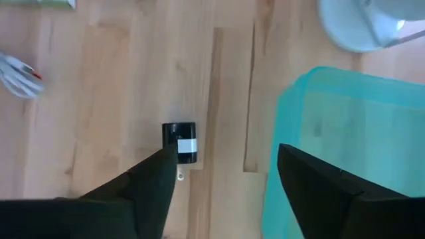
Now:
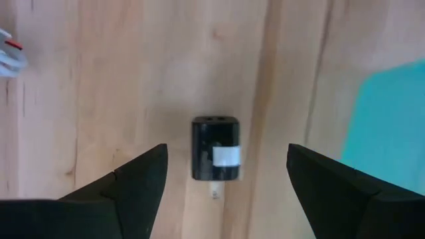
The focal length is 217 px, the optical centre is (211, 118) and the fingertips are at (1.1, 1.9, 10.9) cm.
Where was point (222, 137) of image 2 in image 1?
[183, 132]
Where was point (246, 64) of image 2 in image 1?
[200, 86]
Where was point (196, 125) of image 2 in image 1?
[166, 125]
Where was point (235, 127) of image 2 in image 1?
[192, 126]
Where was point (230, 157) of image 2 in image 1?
[190, 146]
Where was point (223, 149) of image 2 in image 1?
[184, 141]
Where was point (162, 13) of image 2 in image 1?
[142, 53]
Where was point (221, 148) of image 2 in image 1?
[183, 140]
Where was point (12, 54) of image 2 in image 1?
[34, 81]
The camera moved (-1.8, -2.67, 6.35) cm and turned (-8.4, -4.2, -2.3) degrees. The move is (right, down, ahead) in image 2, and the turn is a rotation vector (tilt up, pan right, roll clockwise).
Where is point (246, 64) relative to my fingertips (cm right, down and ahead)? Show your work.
Match in image 1: (200, 86)
Lens distortion: small
With the camera's turn undone = (200, 86) rotated by (8.4, 4.2, 2.3) degrees = (218, 52)
Parallax in x = 218 - 246 = -28 px
Pixels from centre = 218 - 211 = 7 px
Depth = (focal length * move right - pixels from centre * move ahead) / parallax = (217 * (-1.8) - 7 * 6.35) / (-28) = (-390.6 - 44.45) / (-28) = -435.05 / (-28) = 15.5 cm
Right of the camera = (x - centre x) * depth / focal length = (246 - 211) * 15.5 / 217 = 2.5 cm
Down from the camera = (y - centre y) * depth / focal length = (64 - 118) * 15.5 / 217 = -3.9 cm
Offset = (right, down, depth) - fingertips = (2.5, -3.9, 15.5) - (1.1, 1.9, 10.9) = (1.4, -5.8, 4.6) cm
Would closing now pinch that exact spot? no
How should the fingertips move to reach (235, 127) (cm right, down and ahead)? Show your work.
Match in image 1: (192, 126)
Lens distortion: small
With the camera's turn undone = (192, 126) rotated by (8.4, 4.2, 2.3) degrees = (208, 94)
Parallax in y = 94 - 127 = -33 px
Pixels from centre = 94 - 118 = -24 px
Depth = (focal length * move down - pixels from centre * move ahead) / parallax = (217 * (-2.67) - (-24) * 6.35) / (-33) = (-579.39 - (-152.4)) / (-33) = -426.99 / (-33) = 12.9 cm
Right of the camera = (x - centre x) * depth / focal length = (235 - 211) * 12.9 / 217 = 1.4 cm
Down from the camera = (y - centre y) * depth / focal length = (127 - 118) * 12.9 / 217 = 0.5 cm
Offset = (right, down, depth) - fingertips = (1.4, 0.5, 12.9) - (1.1, 1.9, 10.9) = (0.3, -1.4, 2.0) cm
Would closing now pinch that exact spot? no
